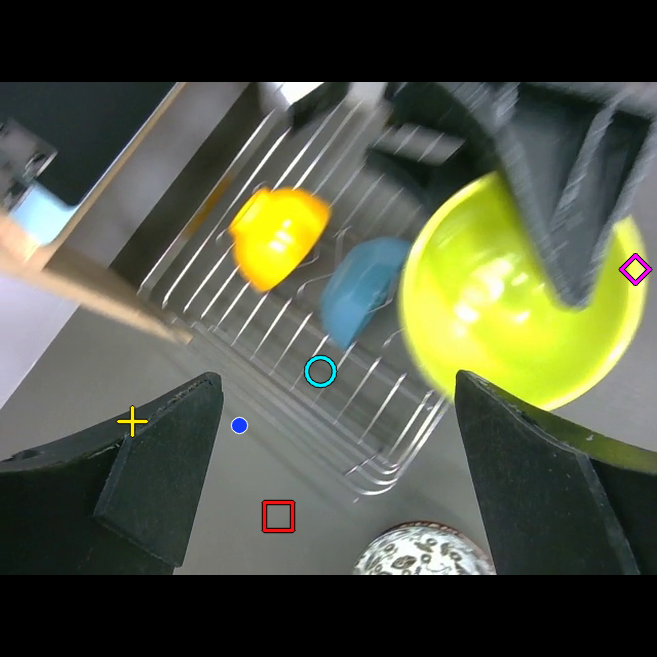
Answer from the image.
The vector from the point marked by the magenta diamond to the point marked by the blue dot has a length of 38.4 centimeters.
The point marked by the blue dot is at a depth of 44.6 centimeters.
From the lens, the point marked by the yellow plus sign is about 9.6 centimeters away.
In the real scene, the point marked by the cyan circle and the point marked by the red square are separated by 15.4 centimeters, point to point.
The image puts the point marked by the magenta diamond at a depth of 17.8 centimeters.
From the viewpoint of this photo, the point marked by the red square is 40.4 centimeters away.
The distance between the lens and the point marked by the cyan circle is 43.6 centimeters.
